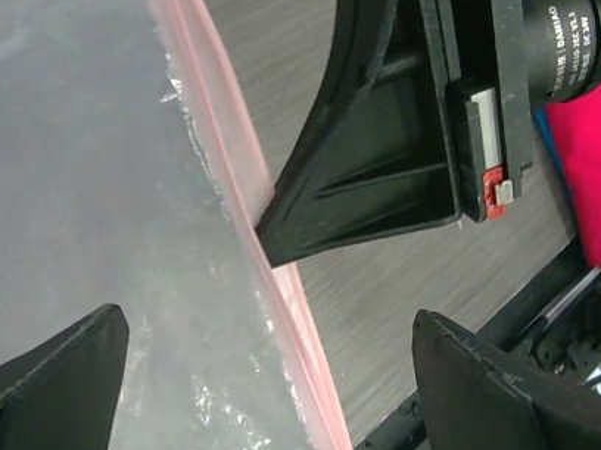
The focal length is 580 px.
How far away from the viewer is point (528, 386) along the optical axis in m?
0.093

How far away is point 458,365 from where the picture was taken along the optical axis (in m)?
0.112

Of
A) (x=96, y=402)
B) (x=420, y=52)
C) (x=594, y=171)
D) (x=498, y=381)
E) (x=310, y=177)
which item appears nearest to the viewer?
(x=498, y=381)

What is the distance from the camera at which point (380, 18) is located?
183 millimetres

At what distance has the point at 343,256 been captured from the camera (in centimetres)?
50.9

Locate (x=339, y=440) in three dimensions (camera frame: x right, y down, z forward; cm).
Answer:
(1.6, 8.9, 23.6)

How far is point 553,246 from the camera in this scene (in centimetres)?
62.7

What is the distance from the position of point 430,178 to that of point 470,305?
37.9 centimetres

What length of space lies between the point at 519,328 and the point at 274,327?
1.432 feet

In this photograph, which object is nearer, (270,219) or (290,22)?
(270,219)

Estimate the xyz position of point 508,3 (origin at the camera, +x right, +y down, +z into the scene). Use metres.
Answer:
(0.063, -0.067, 0.178)

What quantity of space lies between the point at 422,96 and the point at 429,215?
4.6 cm

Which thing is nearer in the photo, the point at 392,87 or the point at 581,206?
the point at 392,87

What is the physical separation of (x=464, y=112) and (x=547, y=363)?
48.0 centimetres

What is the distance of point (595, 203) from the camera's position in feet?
2.036

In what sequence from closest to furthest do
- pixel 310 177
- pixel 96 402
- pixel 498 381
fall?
pixel 498 381 → pixel 96 402 → pixel 310 177

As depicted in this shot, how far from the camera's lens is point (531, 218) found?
0.618m

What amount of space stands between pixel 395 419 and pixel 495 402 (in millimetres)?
455

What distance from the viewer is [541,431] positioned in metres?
0.079

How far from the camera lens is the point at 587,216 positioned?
0.624 m

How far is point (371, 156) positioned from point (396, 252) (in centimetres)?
33.0

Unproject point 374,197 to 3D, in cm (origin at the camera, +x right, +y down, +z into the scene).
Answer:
(2.8, -1.0, 22.2)

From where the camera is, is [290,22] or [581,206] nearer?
[290,22]
